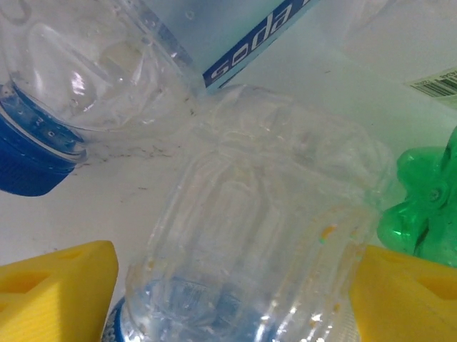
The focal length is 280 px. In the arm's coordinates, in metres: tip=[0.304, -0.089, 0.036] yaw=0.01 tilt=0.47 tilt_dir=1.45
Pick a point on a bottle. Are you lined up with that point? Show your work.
Bottle: pixel (262, 231)
Spot straight below the gripper: (228, 245)
Offset right in the image ≈ 0.013 m
Offset up in the image ≈ 0.005 m
Image right, in the arm's axes = (cos(yaw), sin(yaw)) = (cos(0.01), sin(0.01)) = (1.000, 0.010)
Image up, in the arm's axes = (-sin(yaw), cos(yaw)) = (-0.010, 1.000)
Move = offset right × image right + offset up × image up = 0.013 × (1.000, 0.010) + 0.005 × (-0.010, 1.000) = (0.013, 0.005) m
Goal = tip + move = (0.304, -0.089) + (0.013, 0.005) = (0.317, -0.084) m
Length of the move = √(0.013² + 0.005²) = 0.014 m
Lined up (within 0.02 m)? 0.014 < 0.02, so yes
